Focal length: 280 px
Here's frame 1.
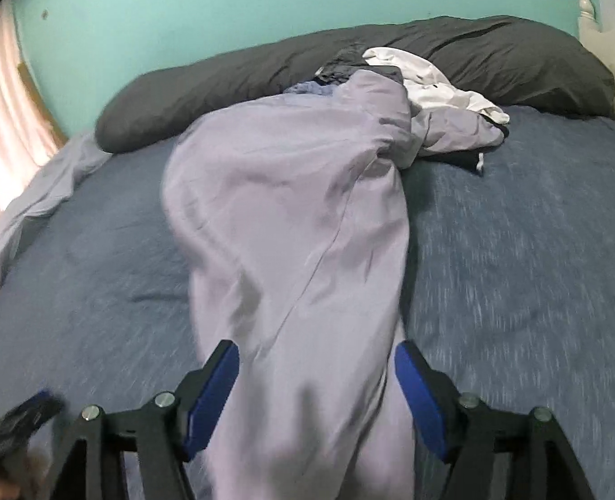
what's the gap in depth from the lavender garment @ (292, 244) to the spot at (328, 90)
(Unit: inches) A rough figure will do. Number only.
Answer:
10
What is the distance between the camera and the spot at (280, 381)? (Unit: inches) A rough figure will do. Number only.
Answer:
7
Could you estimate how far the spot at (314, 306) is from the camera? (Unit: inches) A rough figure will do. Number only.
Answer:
8
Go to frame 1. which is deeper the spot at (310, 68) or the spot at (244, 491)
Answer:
spot at (310, 68)
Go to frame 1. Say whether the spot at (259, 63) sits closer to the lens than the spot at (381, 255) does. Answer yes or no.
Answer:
no
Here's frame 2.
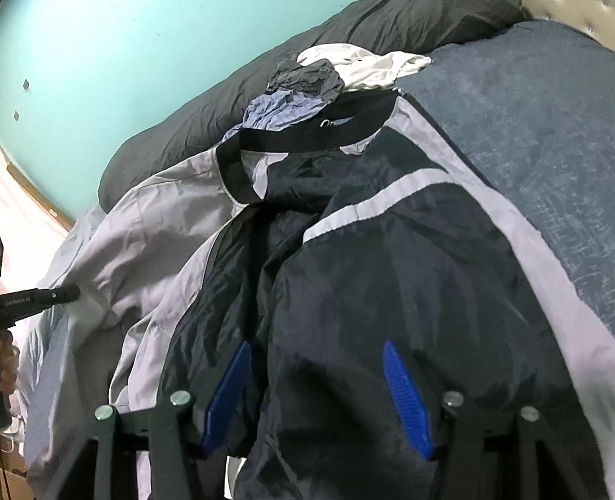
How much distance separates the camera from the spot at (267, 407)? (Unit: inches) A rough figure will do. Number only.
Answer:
5
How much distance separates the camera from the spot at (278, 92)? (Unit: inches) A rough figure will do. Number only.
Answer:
23
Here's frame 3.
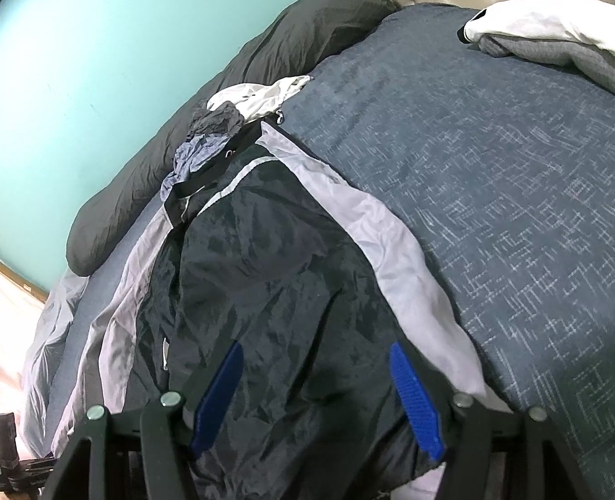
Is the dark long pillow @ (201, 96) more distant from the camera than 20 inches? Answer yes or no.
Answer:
yes
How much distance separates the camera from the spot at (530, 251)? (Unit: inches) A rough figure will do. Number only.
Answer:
5
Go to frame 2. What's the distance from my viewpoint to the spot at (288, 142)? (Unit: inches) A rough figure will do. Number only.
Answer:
16
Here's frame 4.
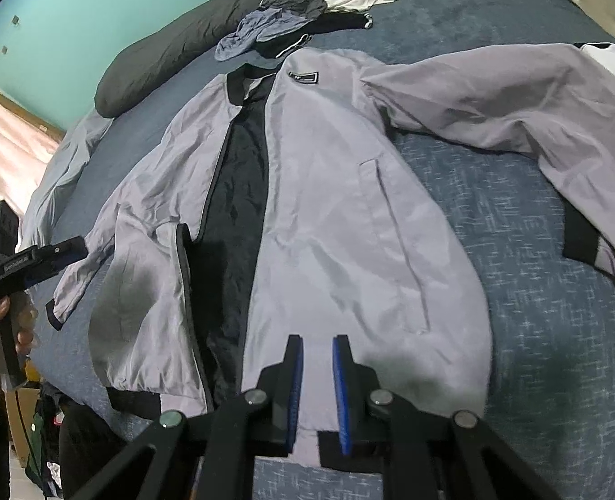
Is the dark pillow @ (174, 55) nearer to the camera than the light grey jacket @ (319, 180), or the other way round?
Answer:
light grey jacket
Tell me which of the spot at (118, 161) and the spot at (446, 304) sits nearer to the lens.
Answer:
spot at (446, 304)
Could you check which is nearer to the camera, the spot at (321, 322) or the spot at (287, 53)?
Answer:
spot at (321, 322)
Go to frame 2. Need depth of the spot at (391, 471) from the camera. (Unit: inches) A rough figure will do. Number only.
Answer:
4
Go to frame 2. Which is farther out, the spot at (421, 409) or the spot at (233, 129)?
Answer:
spot at (233, 129)
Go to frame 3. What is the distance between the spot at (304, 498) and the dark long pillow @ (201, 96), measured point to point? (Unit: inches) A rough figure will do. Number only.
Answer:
45
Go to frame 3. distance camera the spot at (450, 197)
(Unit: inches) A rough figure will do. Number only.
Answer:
8
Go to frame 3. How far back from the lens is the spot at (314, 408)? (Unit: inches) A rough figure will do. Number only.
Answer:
5
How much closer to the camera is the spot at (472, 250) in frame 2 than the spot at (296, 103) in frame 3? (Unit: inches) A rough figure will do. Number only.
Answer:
19
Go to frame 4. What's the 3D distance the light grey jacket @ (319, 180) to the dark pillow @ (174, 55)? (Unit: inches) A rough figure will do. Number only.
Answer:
39
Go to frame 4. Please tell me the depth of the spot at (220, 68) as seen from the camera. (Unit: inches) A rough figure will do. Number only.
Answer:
25
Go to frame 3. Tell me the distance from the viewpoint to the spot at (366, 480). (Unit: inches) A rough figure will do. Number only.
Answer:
3
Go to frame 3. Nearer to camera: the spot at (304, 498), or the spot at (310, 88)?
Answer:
spot at (304, 498)
